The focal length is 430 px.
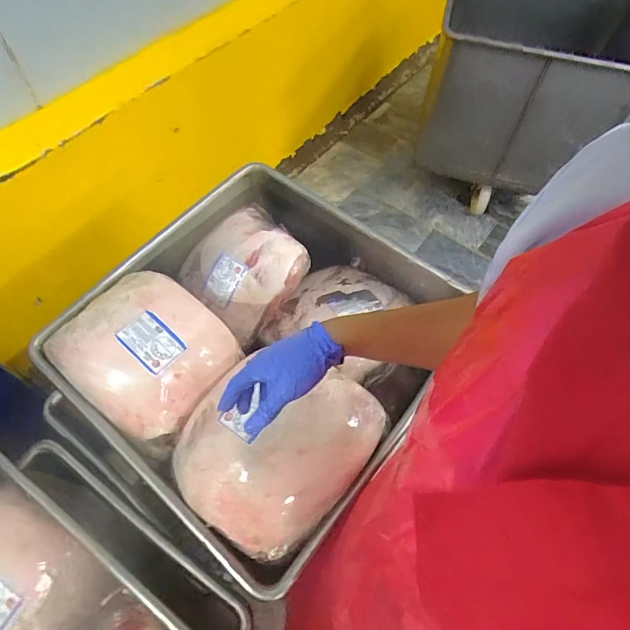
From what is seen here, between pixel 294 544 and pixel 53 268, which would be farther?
pixel 53 268

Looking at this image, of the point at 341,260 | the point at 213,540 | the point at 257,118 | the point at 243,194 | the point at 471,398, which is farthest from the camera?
the point at 257,118

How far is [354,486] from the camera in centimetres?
68.3

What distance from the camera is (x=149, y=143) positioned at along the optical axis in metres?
1.279

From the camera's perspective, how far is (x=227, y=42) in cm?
119.4

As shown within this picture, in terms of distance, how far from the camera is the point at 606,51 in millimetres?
1615

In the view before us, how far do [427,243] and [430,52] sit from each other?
0.894m

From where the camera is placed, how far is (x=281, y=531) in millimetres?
641

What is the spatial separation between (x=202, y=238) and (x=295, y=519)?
636 mm

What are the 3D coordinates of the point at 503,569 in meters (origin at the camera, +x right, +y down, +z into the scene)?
(0.071, 0.096, 0.163)

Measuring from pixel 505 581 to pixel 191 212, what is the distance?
90.5 centimetres

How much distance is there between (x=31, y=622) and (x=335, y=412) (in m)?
0.590

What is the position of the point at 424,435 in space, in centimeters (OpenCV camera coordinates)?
(7.5, 8.3, 29.7)

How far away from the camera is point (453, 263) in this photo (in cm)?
171.9

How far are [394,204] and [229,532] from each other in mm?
1526

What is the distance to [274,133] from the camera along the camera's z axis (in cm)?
188.1

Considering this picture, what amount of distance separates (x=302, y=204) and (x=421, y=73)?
4.352ft

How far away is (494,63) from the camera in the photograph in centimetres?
119.0

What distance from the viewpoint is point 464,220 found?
5.728 ft

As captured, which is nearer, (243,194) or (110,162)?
(243,194)

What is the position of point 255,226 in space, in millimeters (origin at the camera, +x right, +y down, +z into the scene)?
(-129, -192, 936)

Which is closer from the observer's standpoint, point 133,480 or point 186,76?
point 133,480

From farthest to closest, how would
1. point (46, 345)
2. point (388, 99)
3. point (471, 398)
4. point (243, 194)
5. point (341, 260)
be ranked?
1. point (388, 99)
2. point (341, 260)
3. point (243, 194)
4. point (46, 345)
5. point (471, 398)
